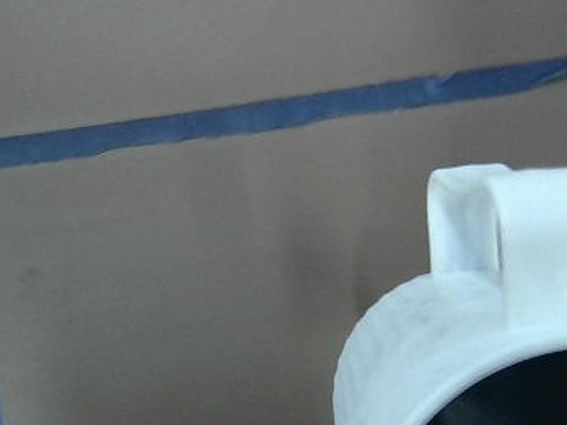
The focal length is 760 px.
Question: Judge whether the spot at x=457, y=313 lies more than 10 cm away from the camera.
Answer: yes

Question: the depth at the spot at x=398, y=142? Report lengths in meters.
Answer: roughly 0.265 m

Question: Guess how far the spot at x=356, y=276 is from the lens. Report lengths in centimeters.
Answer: roughly 26.3 cm

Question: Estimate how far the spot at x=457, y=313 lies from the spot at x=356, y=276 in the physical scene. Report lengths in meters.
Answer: roughly 0.091 m

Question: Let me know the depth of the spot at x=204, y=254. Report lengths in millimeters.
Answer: roughly 261 mm

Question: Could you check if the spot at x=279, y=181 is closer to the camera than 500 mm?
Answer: yes

